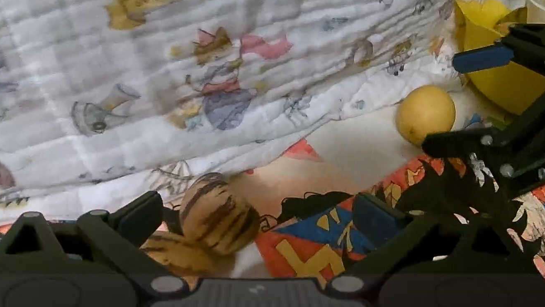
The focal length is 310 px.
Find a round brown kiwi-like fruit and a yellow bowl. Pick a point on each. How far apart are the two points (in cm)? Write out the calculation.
Round brown kiwi-like fruit: pixel (216, 219), depth ≈ 16.6 cm
Yellow bowl: pixel (511, 85), depth ≈ 25.9 cm
Offset in the image plane ≈ 32.6 cm
Depth offset = 25.9 − 16.6 = 9.3 cm
Total distance = √(offset in the image plane² + depth offset²) = √(32.6² + 9.3²) = 33.9 cm
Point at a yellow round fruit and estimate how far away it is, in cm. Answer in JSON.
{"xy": [426, 111], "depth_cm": 23.9}
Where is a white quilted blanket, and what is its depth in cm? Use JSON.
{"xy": [145, 11], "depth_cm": 15.3}
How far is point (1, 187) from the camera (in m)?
0.158
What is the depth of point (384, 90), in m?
0.309
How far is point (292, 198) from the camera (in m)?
0.227
